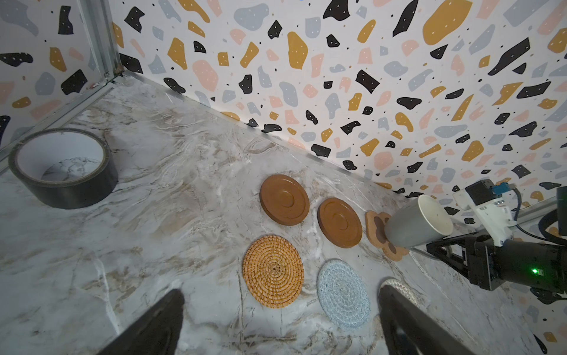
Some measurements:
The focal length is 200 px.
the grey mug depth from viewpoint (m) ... 0.39
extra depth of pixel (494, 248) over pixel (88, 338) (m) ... 0.08
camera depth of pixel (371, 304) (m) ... 0.37
